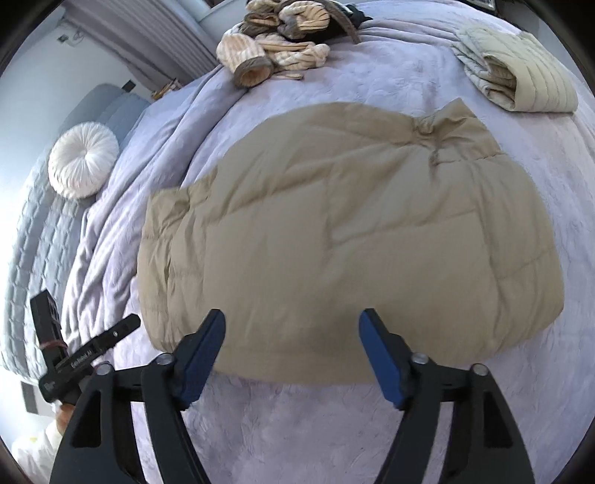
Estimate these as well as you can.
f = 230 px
Q1. Pixel (444, 131) — depth (inches)?
A1. 7.1 inches

Q2. Give the depth of pixel (116, 227) relative to the camera. (Unit: inches)
A2. 21.0 inches

Q3. Distance from camera: which is greater, pixel (132, 299) or the bed at (372, 428)?
A3. pixel (132, 299)

